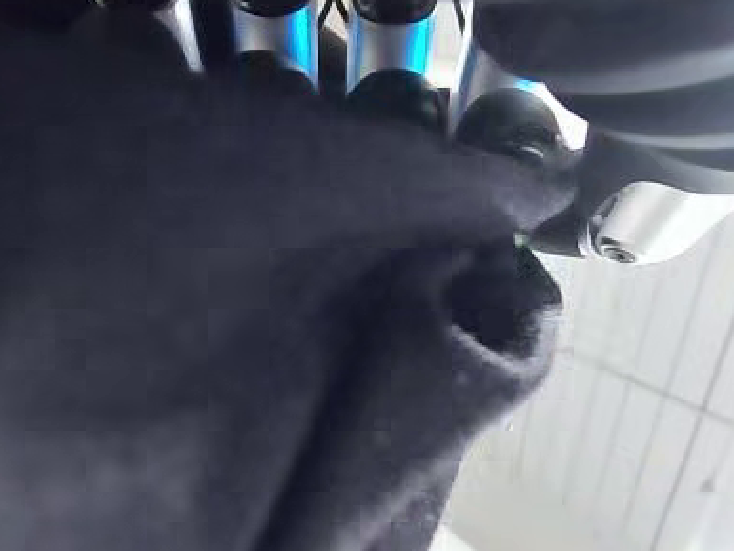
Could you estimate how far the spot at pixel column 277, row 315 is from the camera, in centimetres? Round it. 7
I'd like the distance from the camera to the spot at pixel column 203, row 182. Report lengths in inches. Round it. 3
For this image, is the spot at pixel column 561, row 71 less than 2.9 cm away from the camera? no
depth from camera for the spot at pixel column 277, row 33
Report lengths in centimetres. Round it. 10
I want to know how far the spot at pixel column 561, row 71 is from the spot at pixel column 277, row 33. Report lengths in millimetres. 60
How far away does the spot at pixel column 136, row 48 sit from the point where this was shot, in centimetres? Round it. 9
